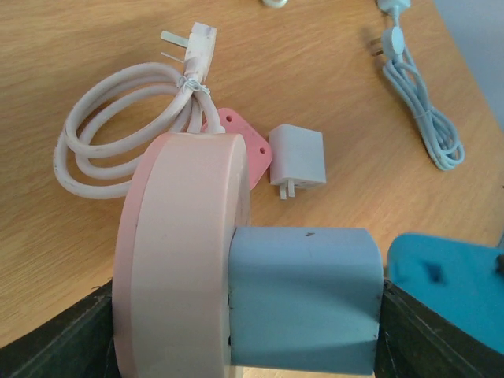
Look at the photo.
object width the plug near (298, 164) ... 4.9 cm
